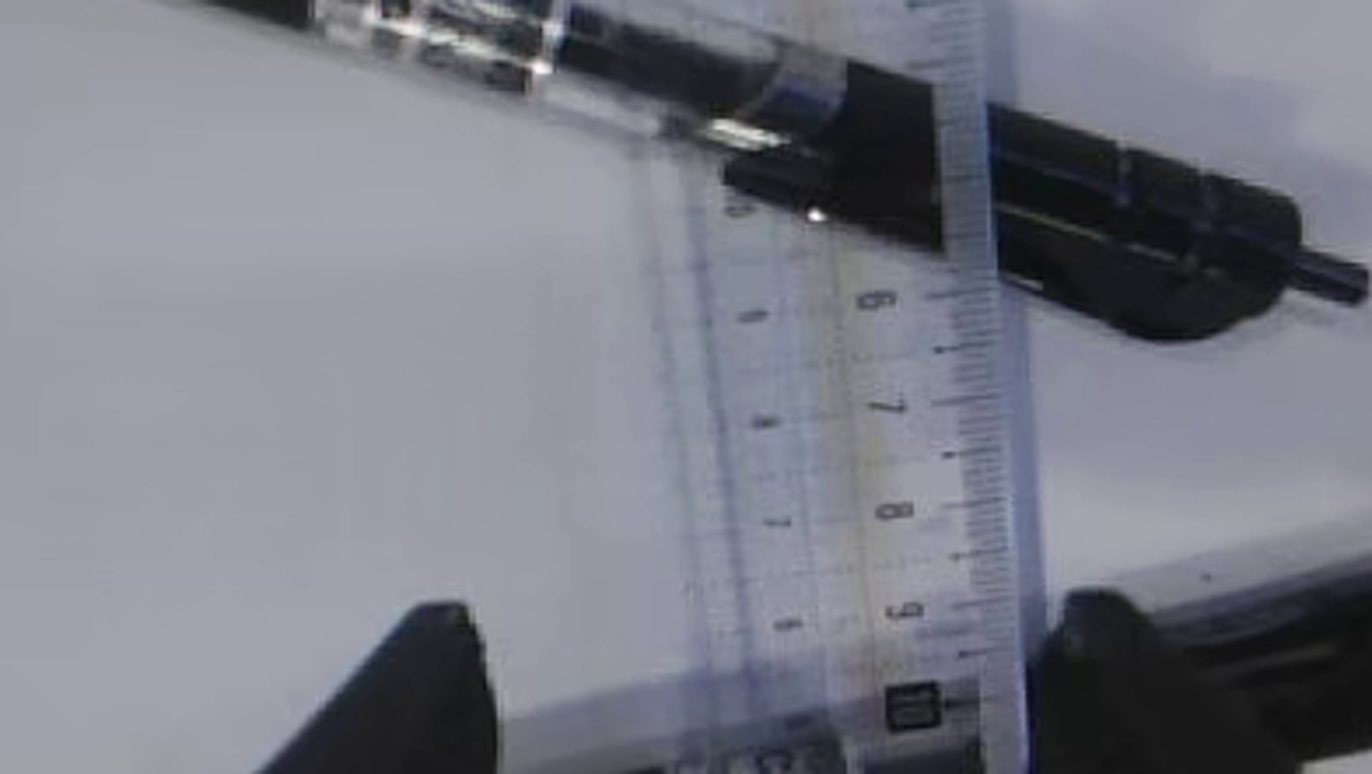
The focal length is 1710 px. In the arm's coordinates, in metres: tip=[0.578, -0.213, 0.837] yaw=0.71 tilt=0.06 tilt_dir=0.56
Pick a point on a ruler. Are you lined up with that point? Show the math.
Ruler: pixel (838, 320)
Spot straight below the gripper: (717, 383)
Gap right in the image ≈ 0.011 m
Gap up in the image ≈ 0.005 m
Image right, in the arm's axes = (cos(yaw), sin(yaw)) = (cos(0.71), sin(0.71)) = (0.758, 0.652)
Image up, in the arm's axes = (-sin(yaw), cos(yaw)) = (-0.652, 0.758)
Move = gap right × image right + gap up × image up = 0.011 × (0.758, 0.652) + 0.005 × (-0.652, 0.758) = (0.005, 0.011) m
Target = tip + move = (0.578, -0.213) + (0.005, 0.011) = (0.583, -0.202) m
Length of the move = √(0.005² + 0.011²) = 0.012 m
Lined up (within 0.02 m)? 0.012 < 0.02, so yes
